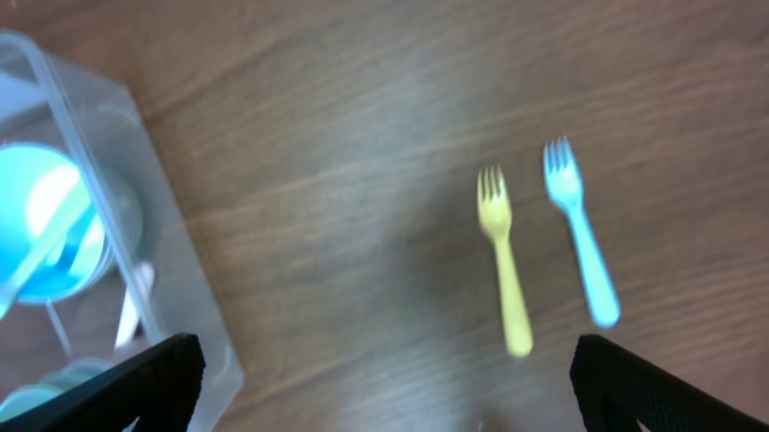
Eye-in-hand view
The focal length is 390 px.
Is the yellow fork at column 495, row 214 positioned on the right or on the left of the container at column 67, row 109, as seen in the image? Answer: right
hey, quick one: which side does the pale blue fork at column 561, row 172 need to scoot toward to be centred horizontally in the picture? Answer: left
To drag the container at column 67, row 109 across to the yellow fork at column 495, row 214, does it go up or down in the image? Answer: down
